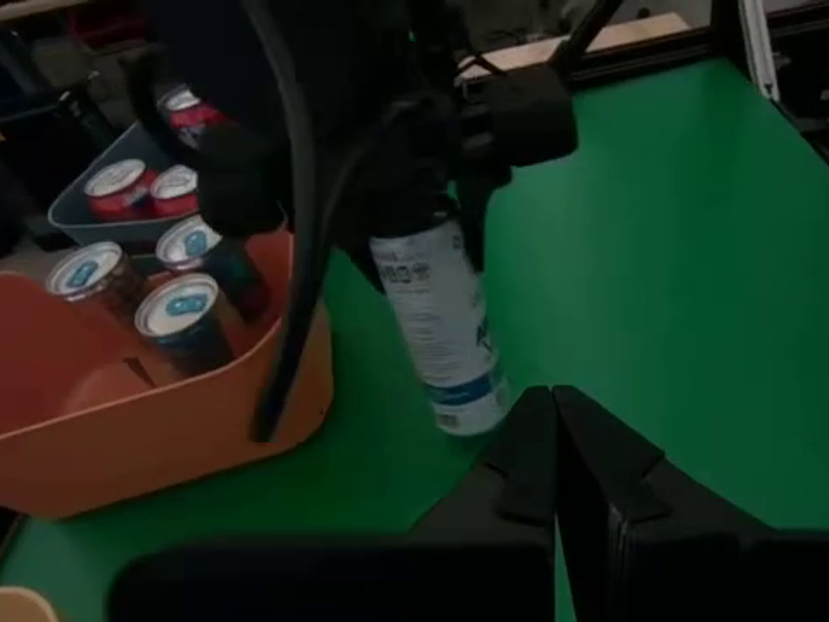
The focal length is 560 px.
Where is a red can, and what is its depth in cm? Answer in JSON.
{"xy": [118, 189], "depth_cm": 48.6}
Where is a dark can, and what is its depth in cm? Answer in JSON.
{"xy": [95, 277], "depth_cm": 38.3}
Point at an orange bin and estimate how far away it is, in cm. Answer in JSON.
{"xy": [76, 429], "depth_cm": 32.6}
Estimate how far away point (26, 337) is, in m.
0.457
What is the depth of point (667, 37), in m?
0.715
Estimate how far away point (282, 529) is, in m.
0.372
